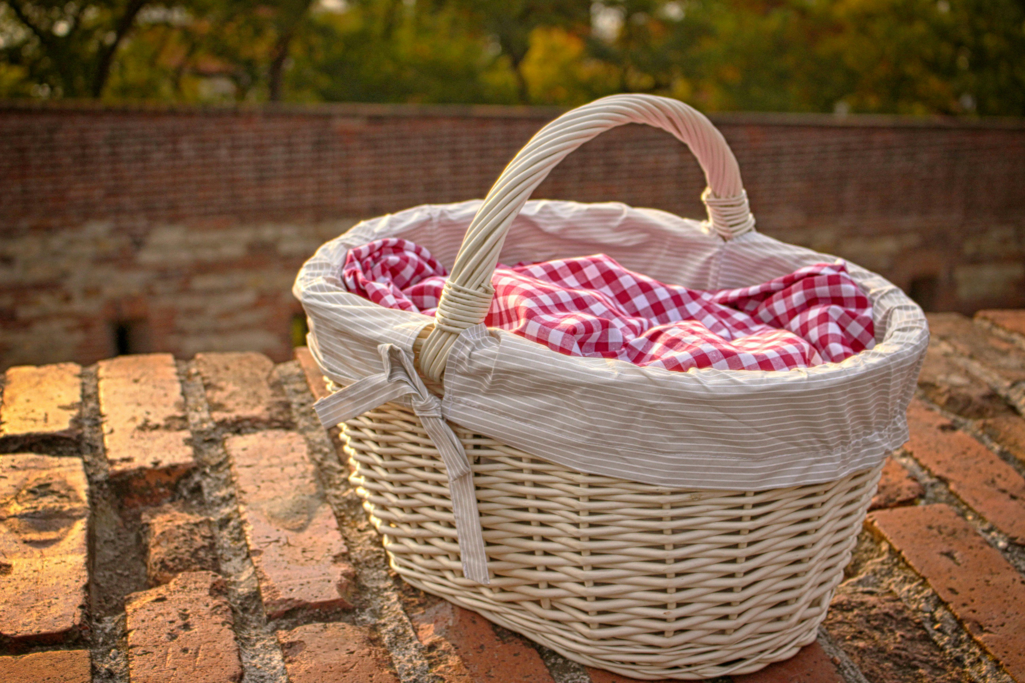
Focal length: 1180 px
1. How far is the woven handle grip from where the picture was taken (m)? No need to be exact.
About 0.71 m.
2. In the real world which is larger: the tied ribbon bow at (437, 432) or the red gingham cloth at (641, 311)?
The red gingham cloth, I'd say.
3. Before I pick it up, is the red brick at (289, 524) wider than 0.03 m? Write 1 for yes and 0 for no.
1
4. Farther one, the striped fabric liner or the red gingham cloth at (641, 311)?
The red gingham cloth is farther.
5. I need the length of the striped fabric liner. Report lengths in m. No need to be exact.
Approximately 0.37 m.
